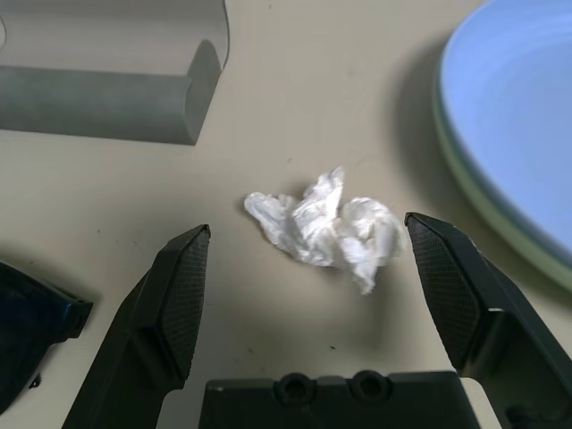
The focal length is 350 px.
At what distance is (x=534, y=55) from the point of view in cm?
18.2

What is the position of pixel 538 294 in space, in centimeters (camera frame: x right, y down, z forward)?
(9.7, 3.0, 13.1)

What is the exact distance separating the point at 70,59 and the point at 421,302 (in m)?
0.233

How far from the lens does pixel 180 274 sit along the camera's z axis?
3.82 inches

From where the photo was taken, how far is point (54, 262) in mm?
147

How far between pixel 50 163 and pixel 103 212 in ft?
0.148

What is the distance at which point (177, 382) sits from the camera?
90 millimetres

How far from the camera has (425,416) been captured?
5.5 cm

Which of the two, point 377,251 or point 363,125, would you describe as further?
point 363,125

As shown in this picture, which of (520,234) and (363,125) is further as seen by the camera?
(363,125)

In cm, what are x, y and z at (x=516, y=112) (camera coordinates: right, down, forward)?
(11.5, -5.0, 16.9)

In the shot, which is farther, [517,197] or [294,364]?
[517,197]

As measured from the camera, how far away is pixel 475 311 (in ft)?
0.252

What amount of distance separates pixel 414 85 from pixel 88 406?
19.7 cm

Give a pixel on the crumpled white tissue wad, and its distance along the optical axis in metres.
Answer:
(323, 229), 0.135 metres

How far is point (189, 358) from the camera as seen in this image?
9.6 centimetres

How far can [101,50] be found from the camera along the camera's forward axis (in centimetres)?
21.2

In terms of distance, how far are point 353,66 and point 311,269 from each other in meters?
0.127
